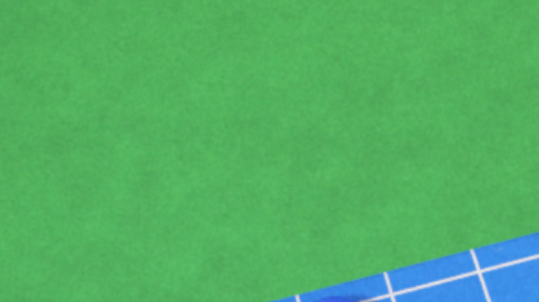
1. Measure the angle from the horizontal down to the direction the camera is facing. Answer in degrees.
Approximately 64°
